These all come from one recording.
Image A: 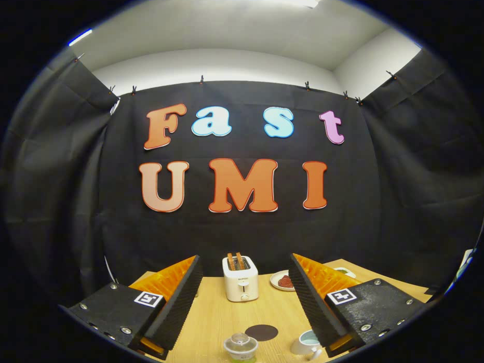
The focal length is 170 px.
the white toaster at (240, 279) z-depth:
18 inches
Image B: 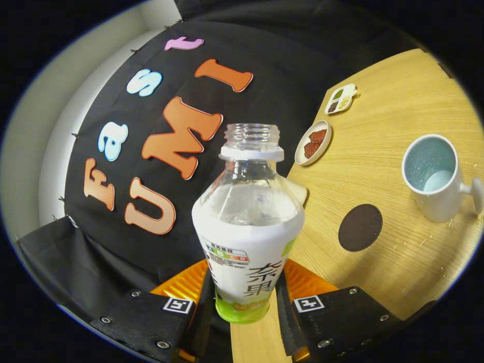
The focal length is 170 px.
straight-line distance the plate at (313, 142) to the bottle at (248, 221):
23 inches
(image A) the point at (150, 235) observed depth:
29 inches
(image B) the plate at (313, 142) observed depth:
22 inches
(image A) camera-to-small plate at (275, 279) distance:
24 inches
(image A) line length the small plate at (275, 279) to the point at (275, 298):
5 inches
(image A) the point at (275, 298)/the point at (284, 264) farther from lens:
The point at (284, 264)
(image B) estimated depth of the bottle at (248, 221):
3 inches
